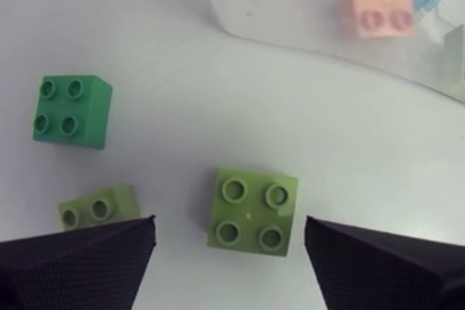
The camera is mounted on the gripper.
How wide is the lime square brick at (253, 210), for grasping purposes?
Answer:
1.2 inches
Give an estimate of the distance between the dark green square brick at (72, 111) and the small lime brick at (98, 207).
Answer:
1.7 inches
Checking: how far is the lime square brick at (253, 210) from my camera right now?
Answer:
4.4 inches
